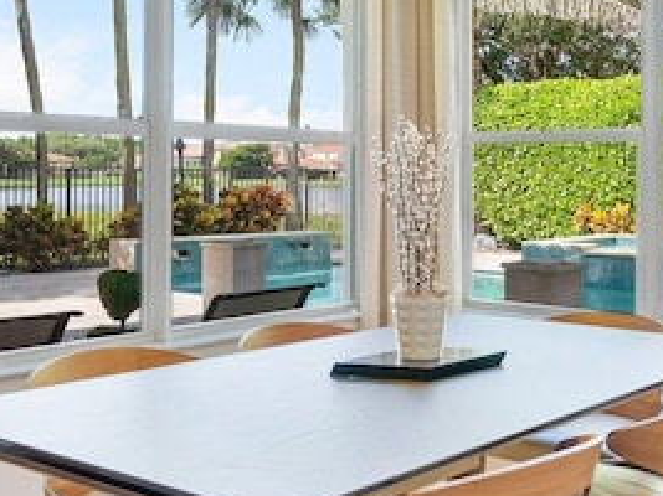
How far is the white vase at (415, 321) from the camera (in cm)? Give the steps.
Edges: (419, 291), (419, 362)
Actual span ≈ 17.5 cm
Span in pixels = 362 − 291 = 71 px
Focal length ≈ 980 px
Distance from the camera = focal length × actual span / span in pixels = 980 × 17.5 / 71 = 241.5 cm
